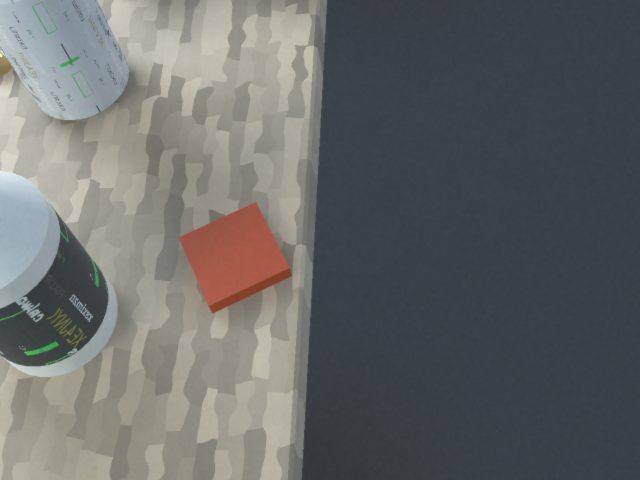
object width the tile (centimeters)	4.6
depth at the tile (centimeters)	47.1
